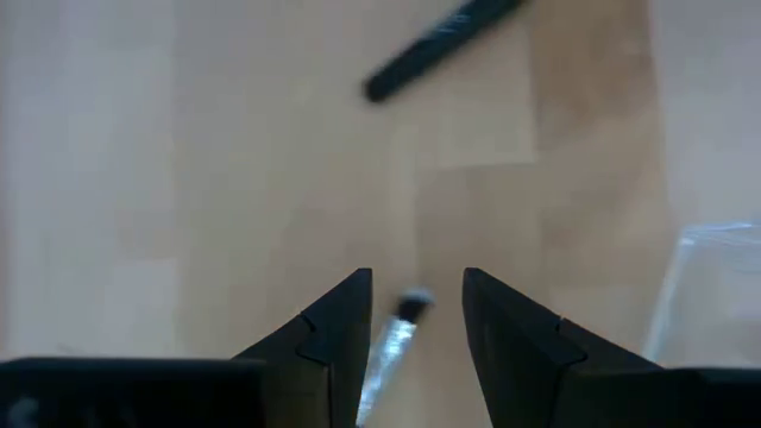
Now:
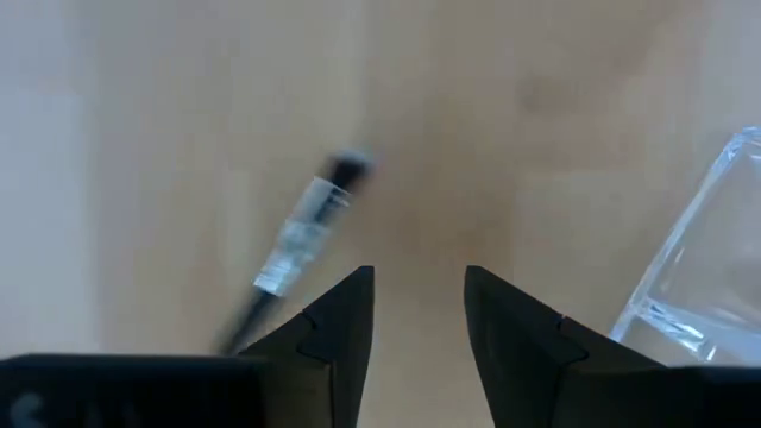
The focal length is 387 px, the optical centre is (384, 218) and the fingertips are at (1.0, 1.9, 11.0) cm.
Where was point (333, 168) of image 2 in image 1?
[402, 305]
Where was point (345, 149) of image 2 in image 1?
[407, 289]
